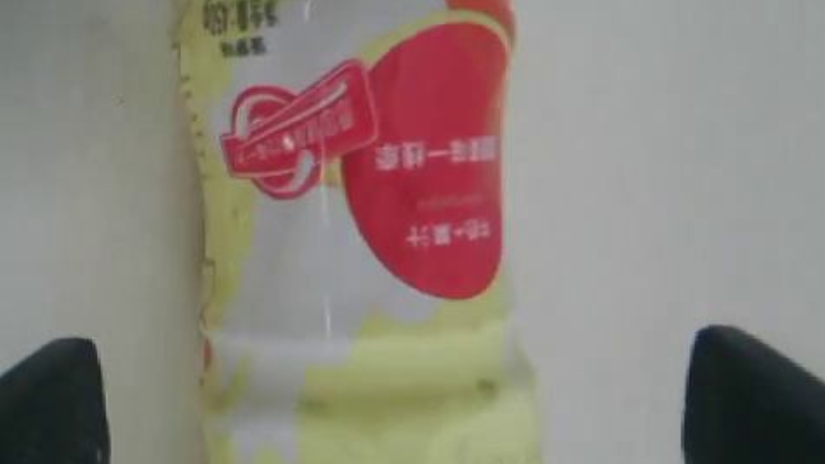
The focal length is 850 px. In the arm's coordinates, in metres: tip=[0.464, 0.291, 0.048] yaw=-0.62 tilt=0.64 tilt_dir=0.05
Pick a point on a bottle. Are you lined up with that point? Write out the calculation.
Bottle: pixel (362, 296)
Going straight down, the gripper lands at: (341, 374)
Offset right in the picture ≈ 0.003 m
Offset up in the picture ≈ 0.012 m
Picture right, in the arm's axes = (cos(yaw), sin(yaw)) = (cos(-0.62), sin(-0.62)) = (0.814, -0.581)
Picture up, in the arm's axes = (-sin(yaw), cos(yaw)) = (0.581, 0.814)
Move = offset right × picture right + offset up × picture up = 0.003 × (0.814, -0.581) + 0.012 × (0.581, 0.814) = (0.009, 0.008) m
New position = tip + move = (0.464, 0.291) + (0.009, 0.008) = (0.473, 0.299) m
Distance to move = √(0.009² + 0.008²) = 0.012 m
Lined up (within 0.02 m)? 0.012 < 0.02, so yes
